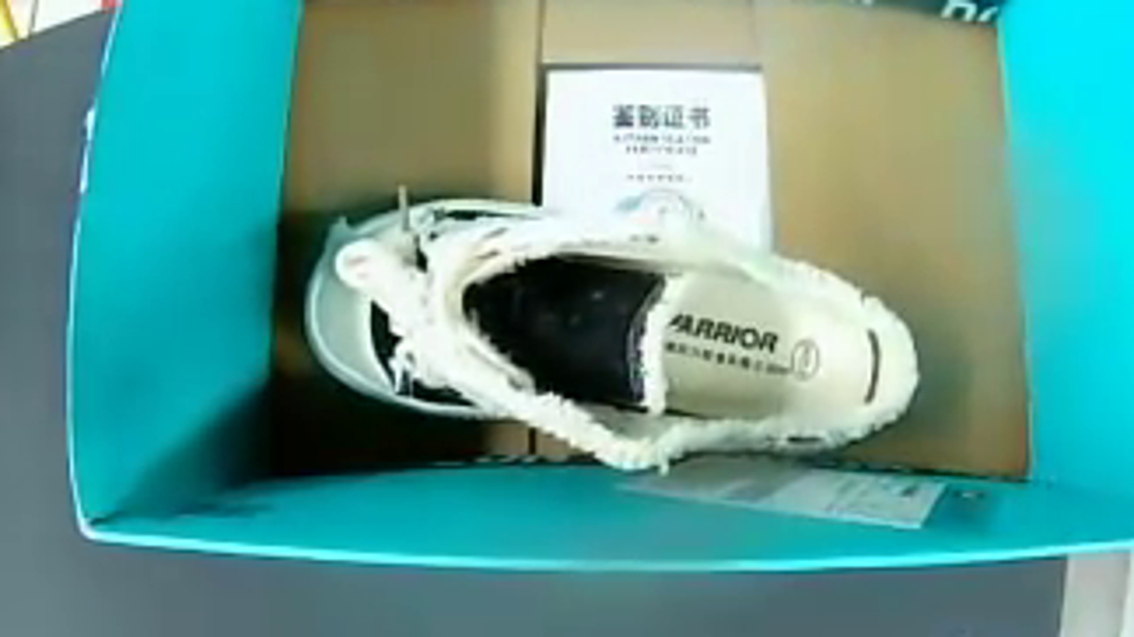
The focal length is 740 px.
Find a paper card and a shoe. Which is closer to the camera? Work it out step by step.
Paper card: pixel (635, 138), depth ≈ 34.4 cm
Shoe: pixel (649, 341), depth ≈ 25.3 cm
Comparison: 25.3 < 34.4
Answer: shoe
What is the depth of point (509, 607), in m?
0.347
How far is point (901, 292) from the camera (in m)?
0.342
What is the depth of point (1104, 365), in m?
0.276
